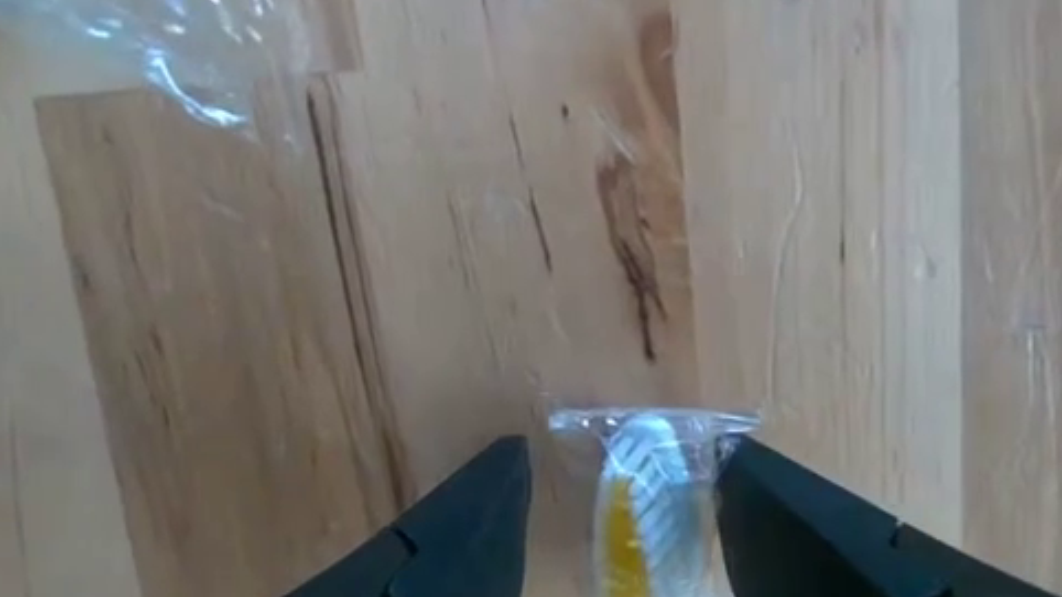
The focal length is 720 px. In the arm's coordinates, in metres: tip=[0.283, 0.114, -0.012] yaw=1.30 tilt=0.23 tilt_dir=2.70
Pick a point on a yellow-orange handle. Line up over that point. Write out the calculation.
Yellow-orange handle: at (631, 536)
Where the gripper would land: (631, 458)
Gap right in the image: about 0.000 m
Gap up in the image: about -0.009 m
Image right, in the arm's axes = (cos(yaw), sin(yaw)) = (cos(1.30), sin(1.30)) = (0.267, 0.964)
Image up, in the arm's axes = (-sin(yaw), cos(yaw)) = (-0.964, 0.267)
Move = gap right * image right + gap up * image up = 0.000 * (0.267, 0.964) + (-0.009) * (-0.964, 0.267) = (0.009, -0.002) m
Goal = tip + move = (0.283, 0.114) + (0.009, -0.002) = (0.292, 0.112) m
Length of the move = sqrt(0.009^2 + (-0.002)^2) = 0.009 m
Lined up before moving (within 0.02 m)? 0.009 < 0.02, so yes
